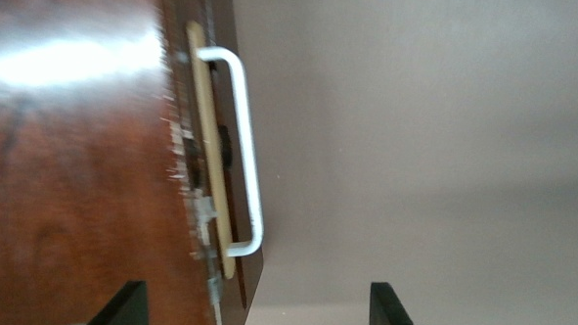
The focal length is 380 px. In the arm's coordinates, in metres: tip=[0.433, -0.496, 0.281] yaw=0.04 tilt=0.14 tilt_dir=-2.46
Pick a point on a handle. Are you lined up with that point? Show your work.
Handle: pixel (213, 53)
Spot straight below the gripper: (302, 168)
Offset right in the image ≈ -0.055 m
Offset up in the image ≈ 0.120 m
Image right, in the arm's axes = (cos(yaw), sin(yaw)) = (cos(0.04), sin(0.04)) = (0.999, 0.040)
Image up, in the arm's axes = (-sin(yaw), cos(yaw)) = (-0.040, 0.999)
Move = offset right × image right + offset up × image up = -0.055 × (0.999, 0.040) + 0.120 × (-0.040, 0.999) = (-0.060, 0.118) m
Goal = tip + move = (0.433, -0.496) + (-0.060, 0.118) = (0.373, -0.378) m
Distance to move = √((-0.060)² + 0.118²) = 0.132 m
Lined up (within 0.02 m)? 0.132 ≥ 0.02, so no
